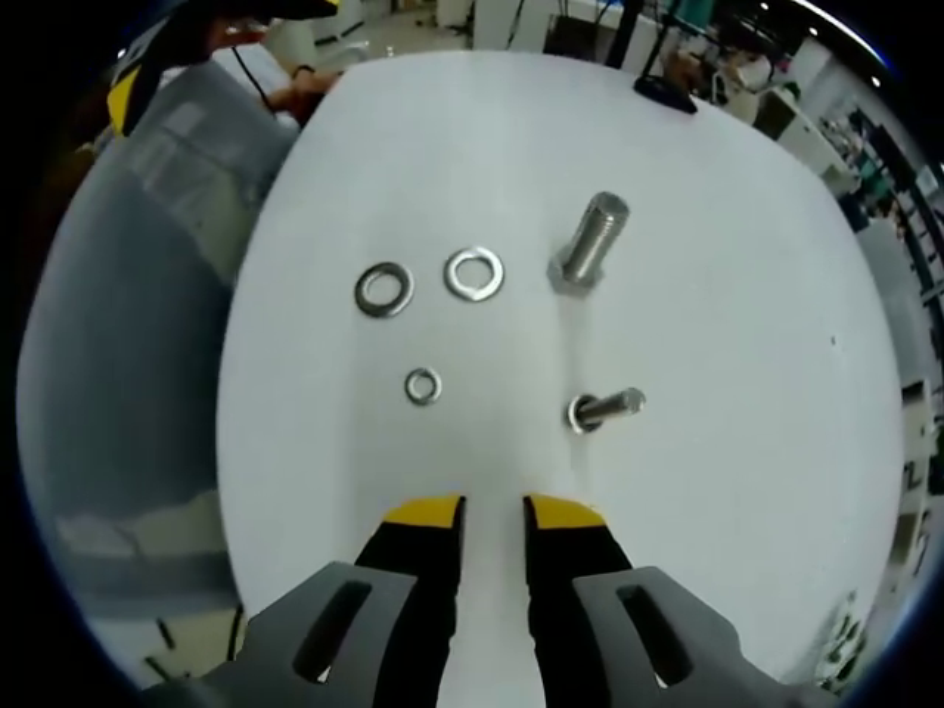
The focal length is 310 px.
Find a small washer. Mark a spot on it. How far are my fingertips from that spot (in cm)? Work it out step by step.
Where the fingertips would meet: pixel (491, 503), depth ≈ 12.5 cm
Small washer: pixel (480, 254), depth ≈ 18.1 cm
Ahead = object depth - fingertip depth = 18.1 - 12.5 = 5.6 cm
Right of the fingertips ≈ -0.5 cm
Down from the fingertips ≈ -12.5 cm
Distance = sqrt(ahead^2 + right^2 + down^2) = sqrt(5.6^2 + (-0.5)^2 + (-12.5)^2) = 13.7 cm
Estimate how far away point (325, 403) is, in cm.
15.5
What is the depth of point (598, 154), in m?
0.217
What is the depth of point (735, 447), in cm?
15.2
